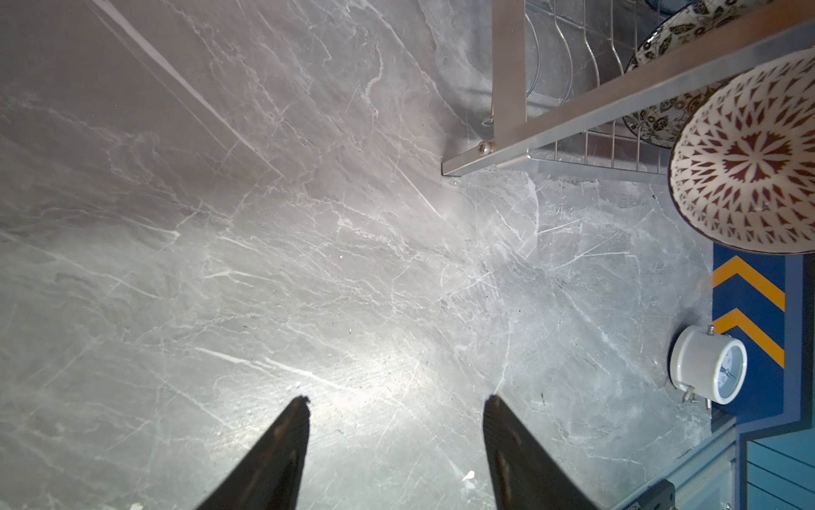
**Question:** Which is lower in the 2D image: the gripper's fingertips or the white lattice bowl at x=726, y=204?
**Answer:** the gripper's fingertips

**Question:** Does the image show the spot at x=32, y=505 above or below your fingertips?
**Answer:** below

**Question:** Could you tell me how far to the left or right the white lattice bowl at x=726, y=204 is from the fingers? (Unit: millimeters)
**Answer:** right: 248 mm

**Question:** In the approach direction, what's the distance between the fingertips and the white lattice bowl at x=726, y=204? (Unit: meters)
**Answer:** 0.145 m

